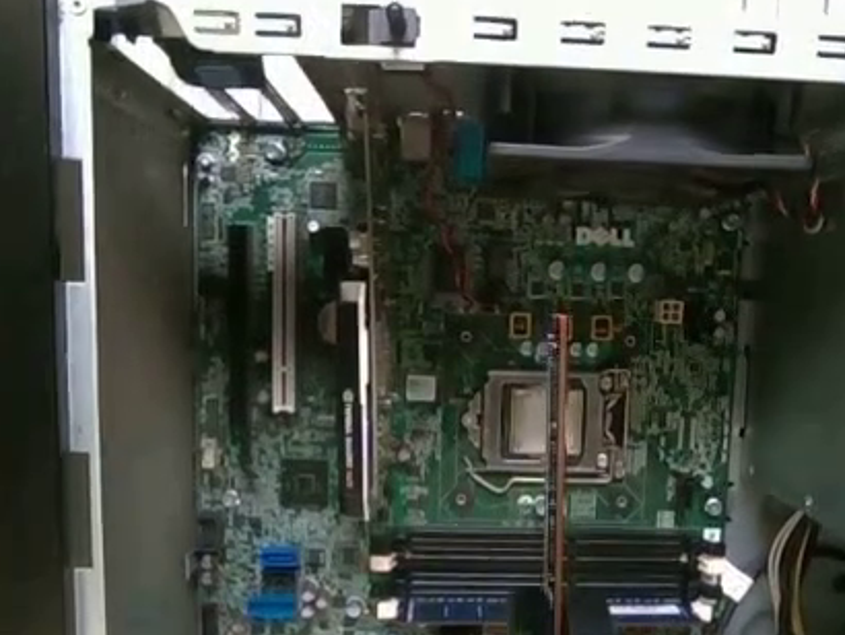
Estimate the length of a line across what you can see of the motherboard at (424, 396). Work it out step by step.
Actual span ≈ 24.5 cm
Edges: (199, 396), (733, 398)
Span in pixels = √((733 − 199)² + (398 − 396)²) = 534 px
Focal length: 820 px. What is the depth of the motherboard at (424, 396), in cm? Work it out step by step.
Distance = focal length × actual span / span in pixels = 820 × 24.5 / 534 = 37.6 cm
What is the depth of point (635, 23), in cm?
20.5
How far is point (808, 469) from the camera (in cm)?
31.9
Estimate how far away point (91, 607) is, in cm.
22.3
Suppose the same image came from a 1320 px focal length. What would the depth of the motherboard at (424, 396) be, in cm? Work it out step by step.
Distance = focal length × actual span / span in pixels = 1320 × 24.5 / 534 = 60.6 cm
